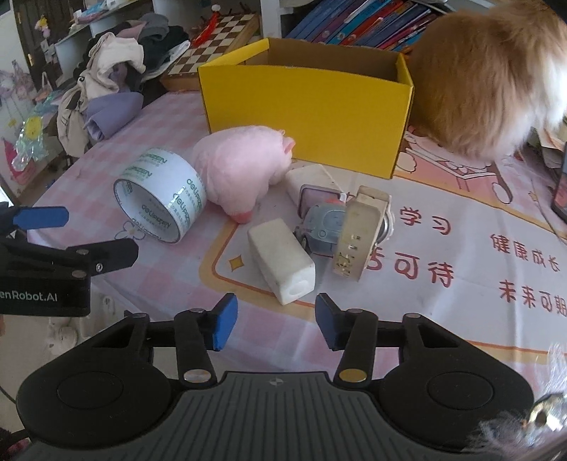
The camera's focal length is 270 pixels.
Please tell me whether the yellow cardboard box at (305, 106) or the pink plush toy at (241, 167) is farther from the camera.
The yellow cardboard box is further.
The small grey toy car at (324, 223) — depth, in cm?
Around 17.6 cm.
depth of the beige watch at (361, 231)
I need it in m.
The beige watch at (361, 231) sits about 0.144 m away.
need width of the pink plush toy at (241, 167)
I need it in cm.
Best guess: 7.6 cm.
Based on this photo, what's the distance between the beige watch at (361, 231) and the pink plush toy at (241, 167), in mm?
Estimated: 119 mm.
